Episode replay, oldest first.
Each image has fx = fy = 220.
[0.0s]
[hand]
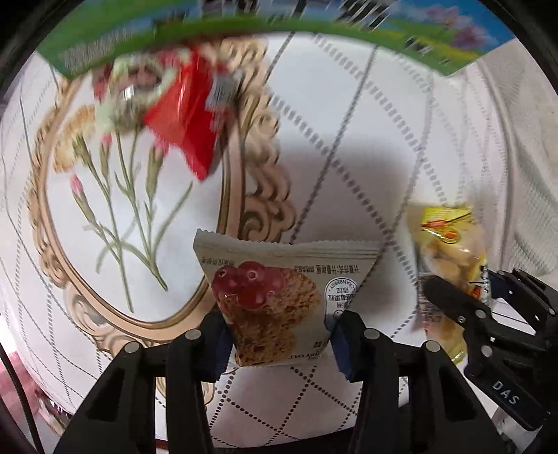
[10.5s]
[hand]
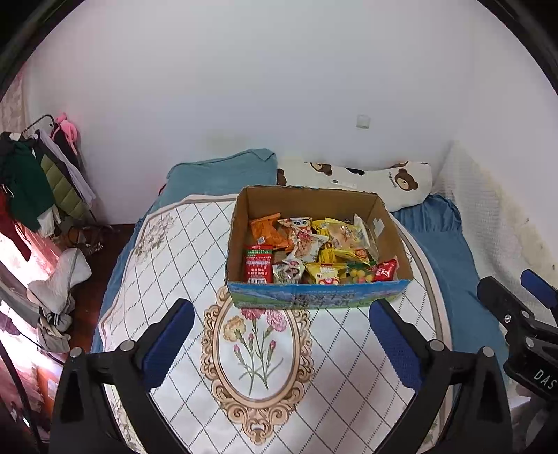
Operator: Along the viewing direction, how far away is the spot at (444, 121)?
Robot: It's roughly 37.4 in from the lens.
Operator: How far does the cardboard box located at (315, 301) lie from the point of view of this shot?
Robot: It's about 14.4 in away.
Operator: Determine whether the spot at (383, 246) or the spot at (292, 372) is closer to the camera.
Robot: The spot at (292, 372) is closer to the camera.
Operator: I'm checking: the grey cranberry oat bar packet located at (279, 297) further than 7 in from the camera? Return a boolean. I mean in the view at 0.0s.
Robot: False
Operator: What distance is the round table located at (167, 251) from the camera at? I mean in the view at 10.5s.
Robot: The depth is 18.7 in.
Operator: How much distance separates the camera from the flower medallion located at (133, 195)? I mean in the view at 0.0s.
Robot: 3.4 in, roughly.
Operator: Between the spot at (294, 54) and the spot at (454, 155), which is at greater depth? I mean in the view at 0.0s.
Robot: That would be the spot at (454, 155).
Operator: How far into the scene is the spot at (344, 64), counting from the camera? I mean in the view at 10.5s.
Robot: Depth: 32.3 in.
